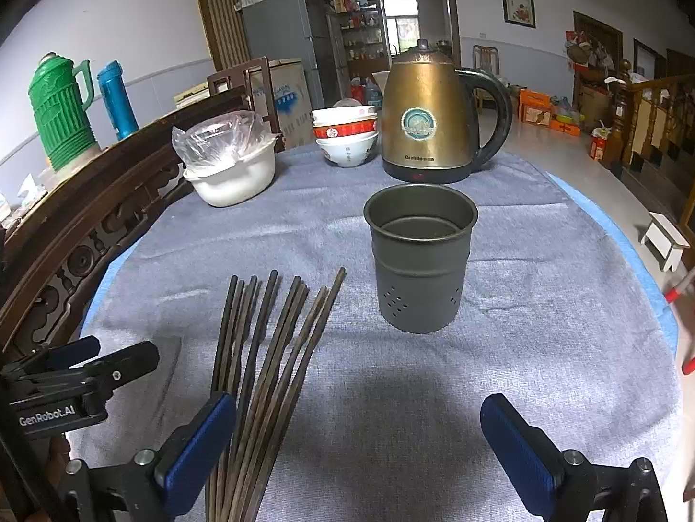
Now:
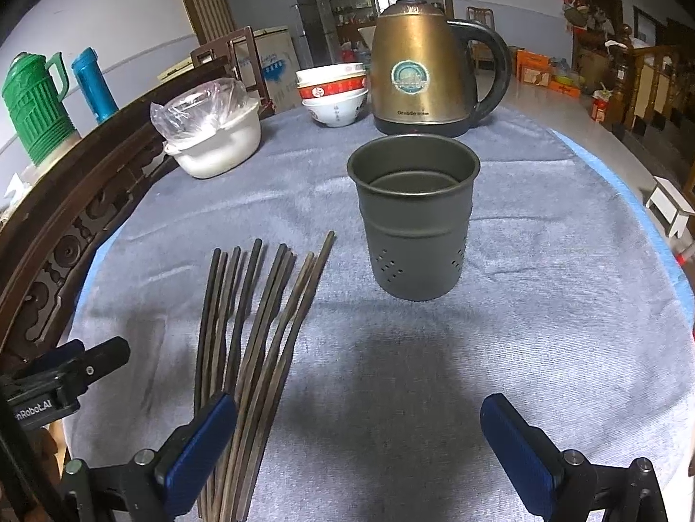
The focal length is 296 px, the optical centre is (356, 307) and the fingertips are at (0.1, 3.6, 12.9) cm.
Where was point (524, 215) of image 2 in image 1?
[518, 257]
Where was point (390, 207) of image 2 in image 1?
[399, 250]
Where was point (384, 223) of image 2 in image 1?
[392, 264]
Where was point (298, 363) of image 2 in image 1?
[309, 384]
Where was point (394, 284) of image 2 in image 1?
[399, 318]
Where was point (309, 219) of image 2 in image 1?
[321, 255]
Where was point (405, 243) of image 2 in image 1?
[410, 282]
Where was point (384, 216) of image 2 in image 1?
[393, 257]
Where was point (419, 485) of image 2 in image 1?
[418, 494]
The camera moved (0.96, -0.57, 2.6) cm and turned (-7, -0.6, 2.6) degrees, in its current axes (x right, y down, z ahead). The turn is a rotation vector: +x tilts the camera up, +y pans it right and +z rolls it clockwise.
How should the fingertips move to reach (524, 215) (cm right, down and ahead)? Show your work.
Match in image 1: (518, 257)
Lens distortion: too large to triangulate
Estimated depth ≈ 25.5 cm
Right of the camera ≈ 17.2 cm
Down from the camera ≈ -9.4 cm
Offset = (right, down, depth) - fingertips = (17.2, -9.4, 25.5) - (0.1, 3.6, 12.9) = (17.1, -13.0, 12.6) cm
Is that point where the fingertips would close? no
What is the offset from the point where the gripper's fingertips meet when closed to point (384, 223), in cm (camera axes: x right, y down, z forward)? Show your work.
Match in image 1: (392, 264)
Lens distortion: small
Corrected for the turn = (392, 264) rotated by (7, 0.6, -2.6) degrees = (393, 224)
Disparity in x = 393 - 384 = 9 px, too small to triangulate
Estimated depth ≈ 16.5 cm
Right of the camera = (x - centre x) × depth / focal length = (384 - 356) × 16.5 / 296 = 1.6 cm
Down from the camera = (y - centre y) × depth / focal length = (223 - 307) × 16.5 / 296 = -4.7 cm
Offset = (right, down, depth) - fingertips = (1.6, -4.7, 16.5) - (0.1, 3.6, 12.9) = (1.5, -8.3, 3.6) cm
Is that point where the fingertips would close? no
